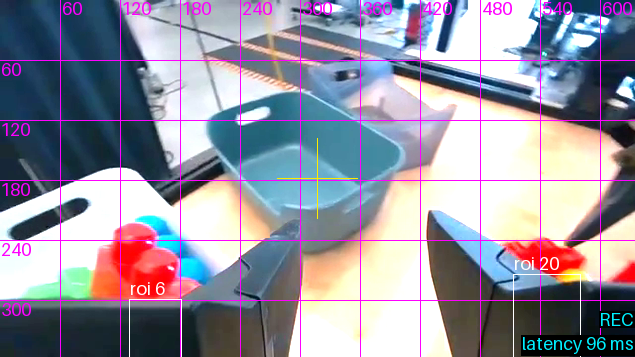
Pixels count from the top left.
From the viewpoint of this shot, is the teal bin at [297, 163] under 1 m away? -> Yes.
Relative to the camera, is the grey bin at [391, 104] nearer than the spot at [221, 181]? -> No.
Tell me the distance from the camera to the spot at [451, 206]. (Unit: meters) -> 0.383 m.
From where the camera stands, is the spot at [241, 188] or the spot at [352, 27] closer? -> The spot at [241, 188].
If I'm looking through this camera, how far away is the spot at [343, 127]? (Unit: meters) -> 0.391 m.
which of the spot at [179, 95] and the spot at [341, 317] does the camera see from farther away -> The spot at [179, 95].
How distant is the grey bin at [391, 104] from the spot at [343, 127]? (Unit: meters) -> 0.180 m.
